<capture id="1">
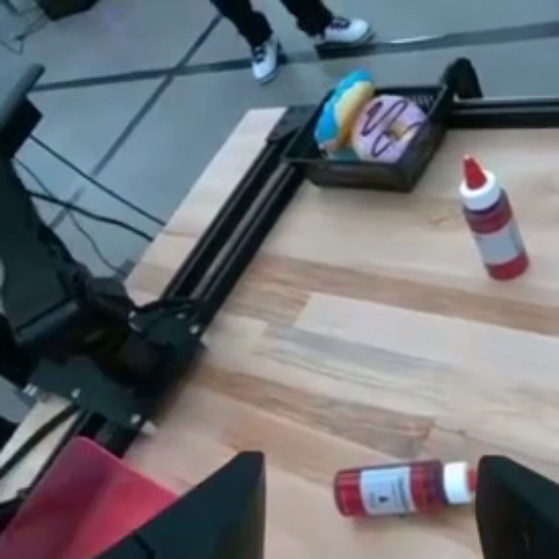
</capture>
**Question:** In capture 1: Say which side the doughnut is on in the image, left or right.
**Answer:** Right

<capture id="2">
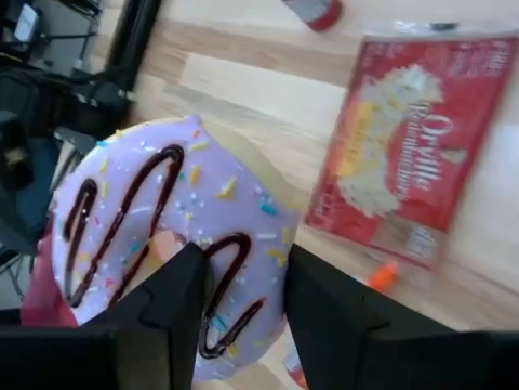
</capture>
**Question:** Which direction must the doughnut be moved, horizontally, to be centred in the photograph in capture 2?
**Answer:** Right

